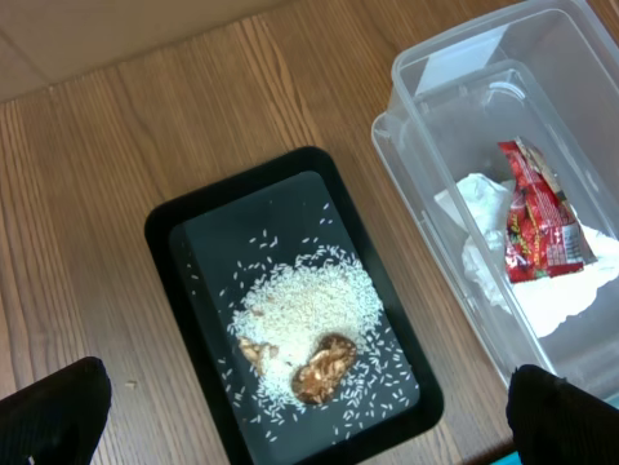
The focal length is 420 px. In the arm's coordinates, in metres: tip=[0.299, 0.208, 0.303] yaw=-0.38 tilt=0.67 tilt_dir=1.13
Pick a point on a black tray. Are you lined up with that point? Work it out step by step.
Black tray: at (279, 198)
Where the gripper would land, going straight down: (294, 339)
Gap right in the picture ~ -0.018 m
Gap up in the picture ~ 0.138 m
Picture right, in the arm's axes = (cos(yaw), sin(yaw)) = (cos(-0.38), sin(-0.38)) = (0.929, -0.371)
Picture up, in the arm's axes = (-sin(yaw), cos(yaw)) = (0.371, 0.929)
Move = gap right * picture right + gap up * picture up = -0.018 * (0.929, -0.371) + 0.138 * (0.371, 0.929) = (0.034, 0.135) m
New position = tip + move = (0.299, 0.208) + (0.034, 0.135) = (0.333, 0.343) m
Distance to move = sqrt(0.034**2 + 0.135**2) = 0.139 m
Lined up (within 0.02 m)? 0.139 >= 0.02, so no
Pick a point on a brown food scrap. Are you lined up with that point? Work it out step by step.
Brown food scrap: at (319, 376)
Where the gripper would land, going straight down: (294, 339)
Gap right in the picture ~ 0.023 m
Gap up in the picture ~ -0.032 m
Picture right, in the arm's axes = (cos(yaw), sin(yaw)) = (cos(-0.38), sin(-0.38)) = (0.929, -0.371)
Picture up, in the arm's axes = (-sin(yaw), cos(yaw)) = (0.371, 0.929)
Move = gap right * picture right + gap up * picture up = 0.023 * (0.929, -0.371) + (-0.032) * (0.371, 0.929) = (0.009, -0.038) m
New position = tip + move = (0.299, 0.208) + (0.009, -0.038) = (0.308, 0.170) m
Distance to move = sqrt(0.009**2 + (-0.038)**2) = 0.039 m
Lined up (within 0.02 m)? 0.039 >= 0.02, so no
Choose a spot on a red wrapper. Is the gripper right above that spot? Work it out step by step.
Red wrapper: at (548, 251)
Where the gripper would land, going straight down: (294, 339)
Gap right in the picture ~ 0.217 m
Gap up in the picture ~ 0.077 m
Picture right, in the arm's axes = (cos(yaw), sin(yaw)) = (cos(-0.38), sin(-0.38)) = (0.929, -0.371)
Picture up, in the arm's axes = (-sin(yaw), cos(yaw)) = (0.371, 0.929)
Move = gap right * picture right + gap up * picture up = 0.217 * (0.929, -0.371) + 0.077 * (0.371, 0.929) = (0.230, -0.009) m
New position = tip + move = (0.299, 0.208) + (0.230, -0.009) = (0.529, 0.199) m
Distance to move = sqrt(0.230**2 + (-0.009)**2) = 0.230 m
Lined up (within 0.02 m)? 0.230 >= 0.02, so no
